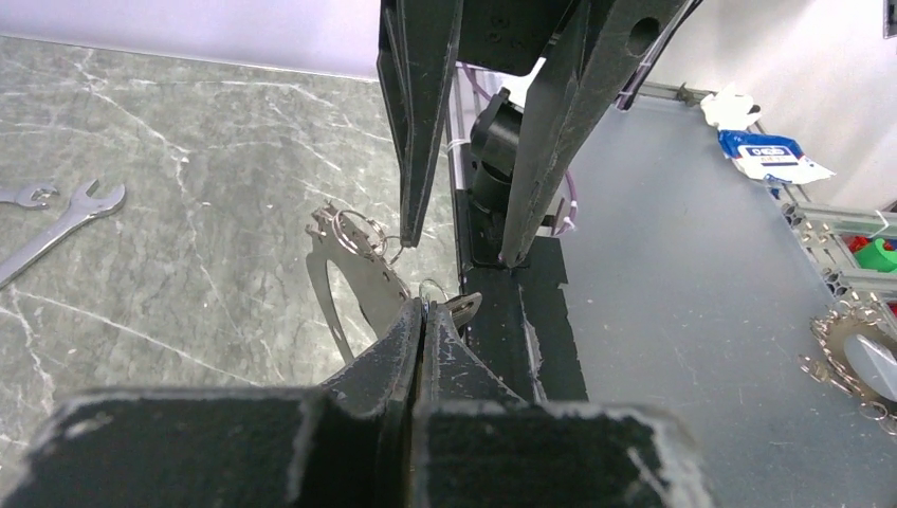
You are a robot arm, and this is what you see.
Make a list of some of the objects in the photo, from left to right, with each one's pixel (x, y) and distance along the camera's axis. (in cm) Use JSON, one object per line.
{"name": "silver wrench", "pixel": [29, 197], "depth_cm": 46.1}
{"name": "silver wrench", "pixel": [83, 209], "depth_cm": 46.0}
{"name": "blue white wipes package", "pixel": [766, 157], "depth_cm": 73.6}
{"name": "green plastic part", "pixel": [874, 255], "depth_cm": 64.8}

